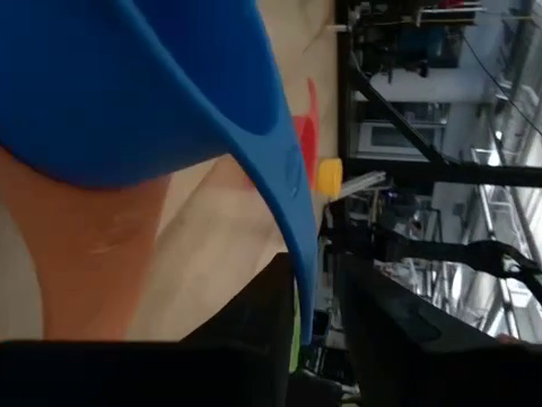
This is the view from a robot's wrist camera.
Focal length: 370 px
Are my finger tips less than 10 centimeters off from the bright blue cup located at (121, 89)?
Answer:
yes
